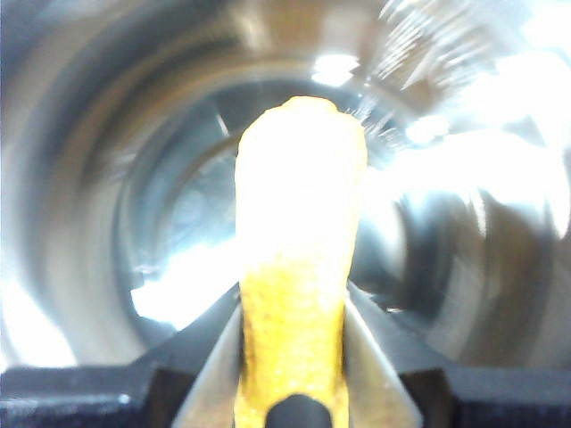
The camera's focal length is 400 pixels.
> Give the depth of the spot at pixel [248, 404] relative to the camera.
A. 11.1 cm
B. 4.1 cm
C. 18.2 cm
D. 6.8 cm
A
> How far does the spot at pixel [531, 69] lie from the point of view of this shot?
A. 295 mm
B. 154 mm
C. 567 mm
B
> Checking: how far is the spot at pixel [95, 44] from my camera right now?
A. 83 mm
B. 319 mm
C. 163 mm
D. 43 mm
C
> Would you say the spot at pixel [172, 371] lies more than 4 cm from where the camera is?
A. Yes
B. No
A
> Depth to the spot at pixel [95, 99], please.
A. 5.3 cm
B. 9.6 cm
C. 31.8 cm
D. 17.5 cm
D
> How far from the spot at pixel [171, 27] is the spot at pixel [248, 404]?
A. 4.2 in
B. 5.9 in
B
